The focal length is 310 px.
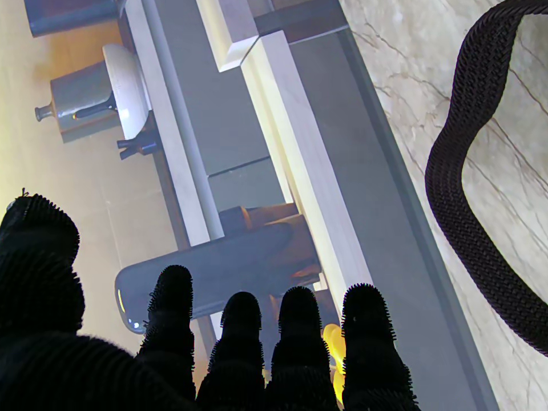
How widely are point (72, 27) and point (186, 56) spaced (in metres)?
0.183

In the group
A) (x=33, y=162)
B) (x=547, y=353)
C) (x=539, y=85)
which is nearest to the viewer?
(x=539, y=85)

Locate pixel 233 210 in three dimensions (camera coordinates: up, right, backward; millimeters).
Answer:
(-6, -53, -394)

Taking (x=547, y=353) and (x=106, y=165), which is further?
(x=106, y=165)

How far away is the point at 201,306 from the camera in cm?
37.0

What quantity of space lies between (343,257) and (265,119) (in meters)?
0.203

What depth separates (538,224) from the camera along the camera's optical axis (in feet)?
0.769

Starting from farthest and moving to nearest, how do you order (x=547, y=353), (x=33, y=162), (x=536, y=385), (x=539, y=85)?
(x=33, y=162) → (x=536, y=385) → (x=547, y=353) → (x=539, y=85)

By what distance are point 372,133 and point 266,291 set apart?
24.1cm

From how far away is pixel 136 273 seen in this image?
14.68 inches

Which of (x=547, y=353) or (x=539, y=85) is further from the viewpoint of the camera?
(x=547, y=353)

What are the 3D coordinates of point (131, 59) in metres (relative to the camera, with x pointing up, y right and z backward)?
(0.206, -0.201, -0.423)

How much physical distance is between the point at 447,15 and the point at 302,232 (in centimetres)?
24.2

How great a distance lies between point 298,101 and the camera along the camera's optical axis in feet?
1.391

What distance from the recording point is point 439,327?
39.3 cm

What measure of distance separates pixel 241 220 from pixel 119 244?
0.162 meters

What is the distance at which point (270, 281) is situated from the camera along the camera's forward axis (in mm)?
381

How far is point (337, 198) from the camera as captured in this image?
406mm

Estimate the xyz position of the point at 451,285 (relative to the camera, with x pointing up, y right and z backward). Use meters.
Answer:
(-0.095, 0.209, -0.400)

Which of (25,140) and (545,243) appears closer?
(545,243)

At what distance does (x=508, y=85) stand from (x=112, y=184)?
0.403 metres

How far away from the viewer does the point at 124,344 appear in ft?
1.177

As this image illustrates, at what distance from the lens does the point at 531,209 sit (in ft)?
0.777
